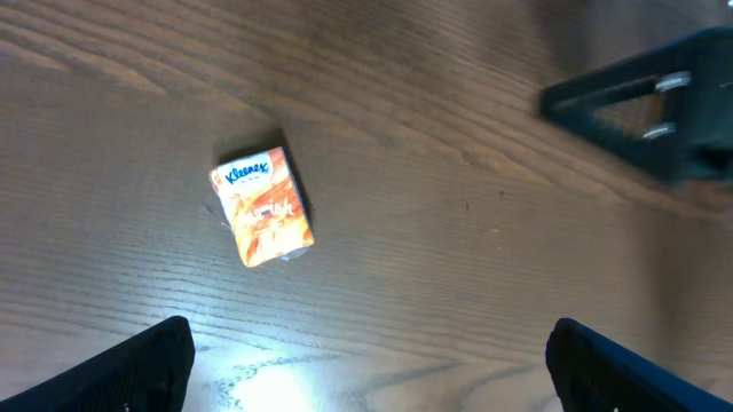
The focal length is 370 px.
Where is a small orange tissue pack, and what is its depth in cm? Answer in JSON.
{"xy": [253, 182], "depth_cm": 25.6}
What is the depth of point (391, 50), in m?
0.308
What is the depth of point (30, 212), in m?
0.249
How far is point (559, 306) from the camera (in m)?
0.374
